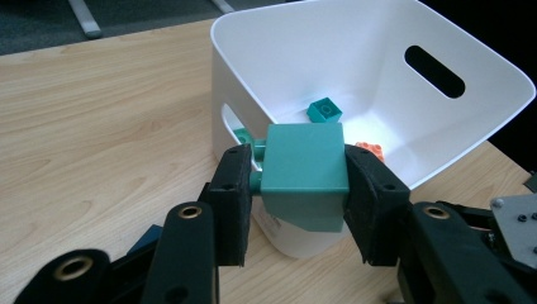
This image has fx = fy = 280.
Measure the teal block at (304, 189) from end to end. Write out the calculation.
Real span ≈ 4.2 cm
Edges: (304, 124), (304, 228)
Apparent span = 228 − 124 = 104 px
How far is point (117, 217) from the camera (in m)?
0.251
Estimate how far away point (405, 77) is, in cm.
34.2
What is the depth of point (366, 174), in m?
0.080
